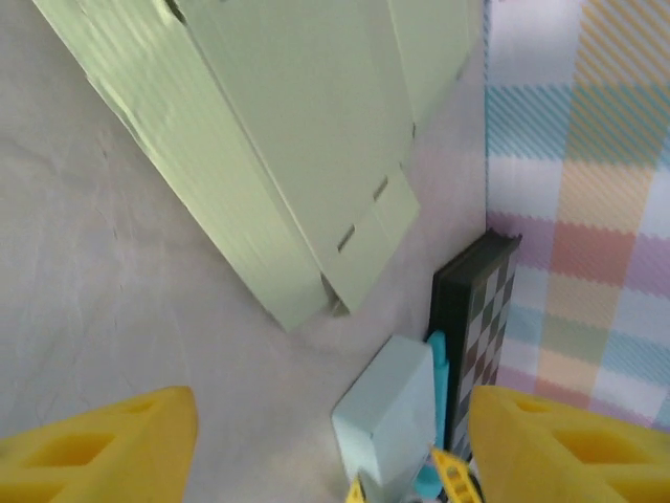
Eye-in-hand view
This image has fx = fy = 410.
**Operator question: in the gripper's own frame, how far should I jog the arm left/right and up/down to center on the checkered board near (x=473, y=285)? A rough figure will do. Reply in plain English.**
It's 15cm right and 15cm down.

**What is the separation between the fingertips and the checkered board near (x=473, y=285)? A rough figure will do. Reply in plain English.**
That's about 37cm.

